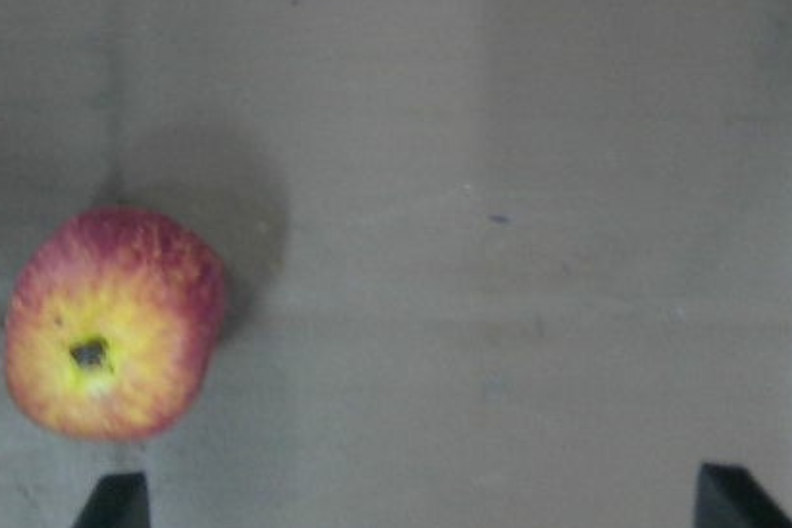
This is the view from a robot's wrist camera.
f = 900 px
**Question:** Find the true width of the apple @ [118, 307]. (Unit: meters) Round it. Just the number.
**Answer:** 0.06

